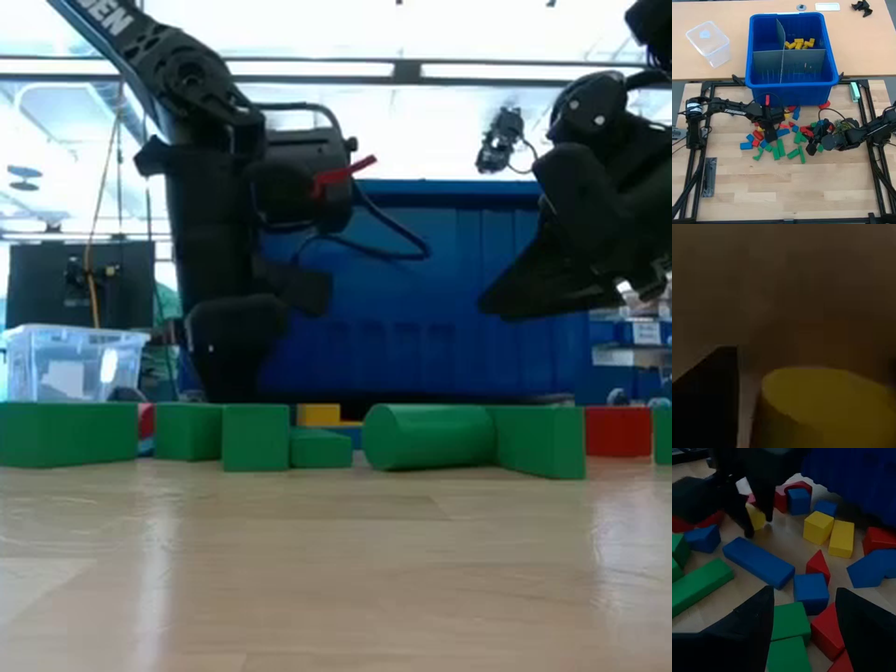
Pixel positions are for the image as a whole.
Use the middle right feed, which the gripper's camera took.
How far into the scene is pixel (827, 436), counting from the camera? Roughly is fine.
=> 3 inches
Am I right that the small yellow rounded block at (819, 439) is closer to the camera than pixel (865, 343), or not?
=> yes
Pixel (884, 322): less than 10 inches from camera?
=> yes
